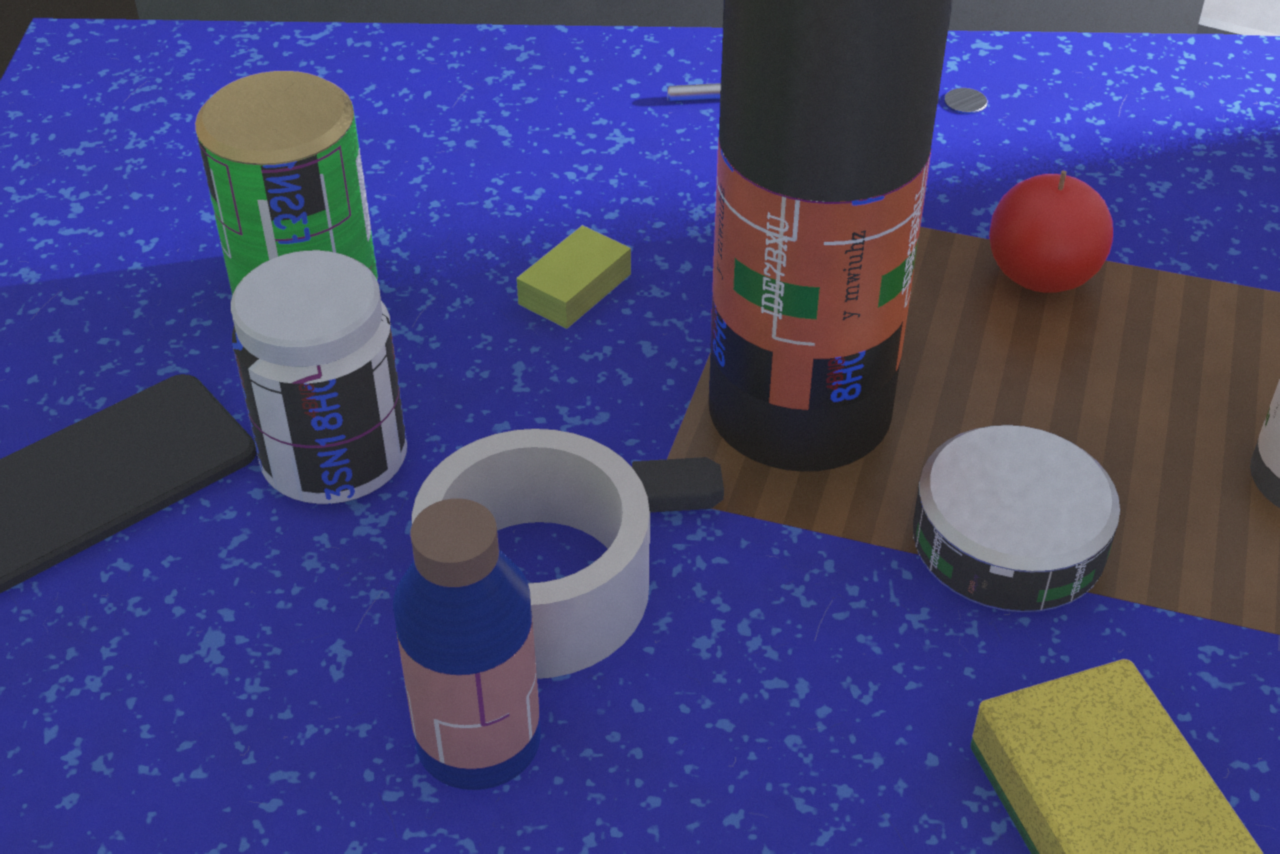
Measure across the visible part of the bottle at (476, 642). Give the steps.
Actual span: about 4.8 cm
Endpoints: (400, 653), (533, 634)
Apparent span = sqrt((533 - 400)^2 + (653 - 634)^2) = 134 px
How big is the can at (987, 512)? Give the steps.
Actual span: about 8.3 cm
Endpoints: (917, 496), (1112, 541)
Apparent span = sqrt((1112 - 917)^2 + (541 - 496)^2) = 200 px
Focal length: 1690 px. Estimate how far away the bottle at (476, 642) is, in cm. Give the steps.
Depth = focal length * actual span / apparent span = 1690 * 4.8 / 134 = 60.5 cm
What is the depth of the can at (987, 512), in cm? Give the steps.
Depth = focal length * actual span / apparent span = 1690 * 8.3 / 200 = 70.1 cm
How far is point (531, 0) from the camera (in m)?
1.283
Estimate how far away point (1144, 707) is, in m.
0.652
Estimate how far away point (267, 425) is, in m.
0.734
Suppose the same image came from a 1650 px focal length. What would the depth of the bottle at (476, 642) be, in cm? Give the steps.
Depth = focal length * actual span / apparent span = 1650 * 4.8 / 134 = 59.1 cm
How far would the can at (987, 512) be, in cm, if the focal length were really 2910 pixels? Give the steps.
Depth = focal length * actual span / apparent span = 2910 * 8.3 / 200 = 120.8 cm
